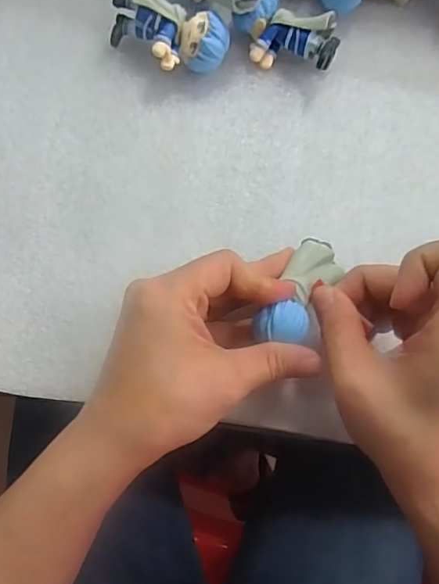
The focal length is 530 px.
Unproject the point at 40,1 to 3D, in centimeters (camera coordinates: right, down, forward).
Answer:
(-10.4, -16.4, 32.3)

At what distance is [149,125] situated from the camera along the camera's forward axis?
0.311 metres

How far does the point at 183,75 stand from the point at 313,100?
77 millimetres

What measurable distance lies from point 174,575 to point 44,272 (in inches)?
11.89

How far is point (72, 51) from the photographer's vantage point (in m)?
0.317

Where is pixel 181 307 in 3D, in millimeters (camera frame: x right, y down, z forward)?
(-16, 7, 225)

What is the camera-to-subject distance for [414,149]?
33.1cm

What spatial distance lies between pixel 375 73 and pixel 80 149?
17.9 cm

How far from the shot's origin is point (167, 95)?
0.318m

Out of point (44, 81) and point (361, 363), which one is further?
point (44, 81)

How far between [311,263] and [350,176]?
0.077 metres

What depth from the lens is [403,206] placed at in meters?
0.319

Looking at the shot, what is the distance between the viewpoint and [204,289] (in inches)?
9.02

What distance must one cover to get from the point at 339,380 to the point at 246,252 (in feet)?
0.321

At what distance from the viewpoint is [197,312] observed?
230 mm

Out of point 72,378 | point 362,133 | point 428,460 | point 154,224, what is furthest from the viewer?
point 362,133

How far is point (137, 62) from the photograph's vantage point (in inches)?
12.61

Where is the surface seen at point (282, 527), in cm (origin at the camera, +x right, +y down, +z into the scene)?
(6.0, 22.2, 47.7)

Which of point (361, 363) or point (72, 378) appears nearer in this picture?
point (361, 363)

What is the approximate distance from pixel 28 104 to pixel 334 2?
18.3cm

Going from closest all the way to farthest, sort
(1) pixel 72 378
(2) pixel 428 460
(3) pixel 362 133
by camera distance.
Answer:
1. (2) pixel 428 460
2. (1) pixel 72 378
3. (3) pixel 362 133

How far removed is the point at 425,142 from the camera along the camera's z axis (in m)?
0.333

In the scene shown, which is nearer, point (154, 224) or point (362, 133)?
point (154, 224)
